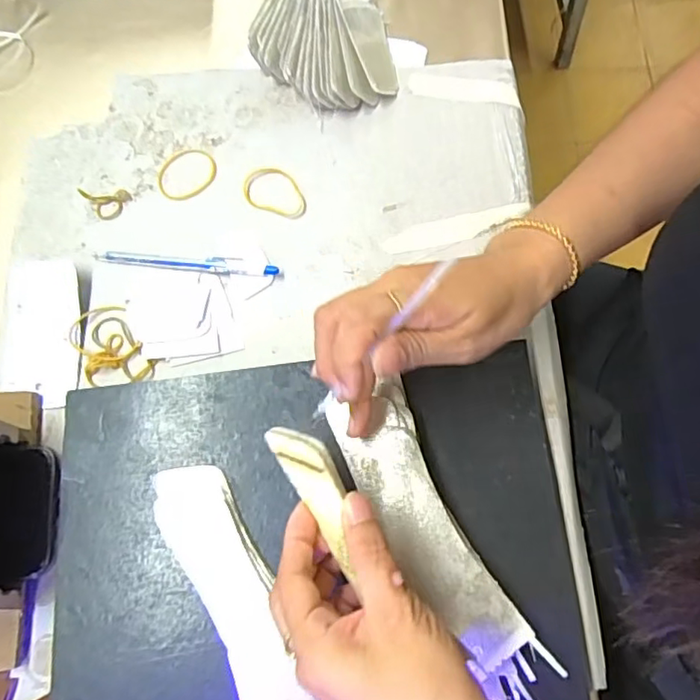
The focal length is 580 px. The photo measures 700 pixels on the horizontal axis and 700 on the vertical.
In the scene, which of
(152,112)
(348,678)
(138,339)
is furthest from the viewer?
(152,112)

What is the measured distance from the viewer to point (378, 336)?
0.887 ft

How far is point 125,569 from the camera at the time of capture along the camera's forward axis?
14.09 inches

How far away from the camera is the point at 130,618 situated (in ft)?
1.150

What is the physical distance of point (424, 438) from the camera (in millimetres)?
363

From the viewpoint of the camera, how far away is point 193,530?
356 millimetres

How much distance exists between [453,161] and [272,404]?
23.1cm

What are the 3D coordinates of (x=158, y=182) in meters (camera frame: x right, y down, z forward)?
(-0.148, -0.129, 0.446)

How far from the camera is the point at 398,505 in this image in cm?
33.6

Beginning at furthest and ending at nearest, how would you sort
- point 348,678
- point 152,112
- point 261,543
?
point 152,112 > point 261,543 > point 348,678

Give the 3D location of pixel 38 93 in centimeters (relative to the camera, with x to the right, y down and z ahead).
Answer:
(-25.6, -21.1, 47.3)

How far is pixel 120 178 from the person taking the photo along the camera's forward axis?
447 mm

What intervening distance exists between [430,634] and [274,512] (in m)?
0.136

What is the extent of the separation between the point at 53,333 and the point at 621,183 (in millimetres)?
386

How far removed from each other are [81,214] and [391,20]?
0.297 meters

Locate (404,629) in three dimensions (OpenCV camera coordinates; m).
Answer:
(0.024, 0.120, 0.255)

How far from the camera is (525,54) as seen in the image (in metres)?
1.296

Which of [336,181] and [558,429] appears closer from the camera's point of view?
[558,429]

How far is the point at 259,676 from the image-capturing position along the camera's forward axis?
335mm

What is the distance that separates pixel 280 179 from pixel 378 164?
0.251 feet

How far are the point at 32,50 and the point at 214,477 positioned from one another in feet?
1.296

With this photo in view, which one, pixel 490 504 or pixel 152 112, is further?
pixel 152 112

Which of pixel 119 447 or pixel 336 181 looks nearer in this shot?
pixel 119 447
